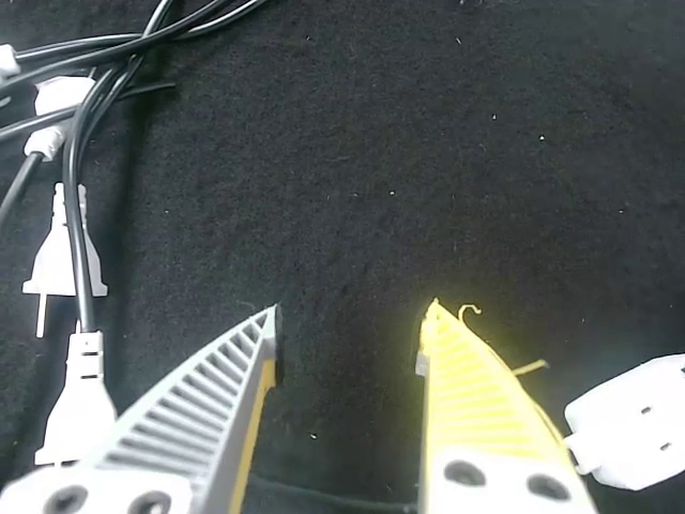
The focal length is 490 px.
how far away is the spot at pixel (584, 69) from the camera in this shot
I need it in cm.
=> 23.3
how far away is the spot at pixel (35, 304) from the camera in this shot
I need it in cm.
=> 16.9
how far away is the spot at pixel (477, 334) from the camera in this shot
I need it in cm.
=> 17.8
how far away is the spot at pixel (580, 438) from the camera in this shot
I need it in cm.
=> 15.9
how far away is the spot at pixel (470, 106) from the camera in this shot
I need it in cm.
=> 21.9
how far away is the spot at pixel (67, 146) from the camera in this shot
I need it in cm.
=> 16.4
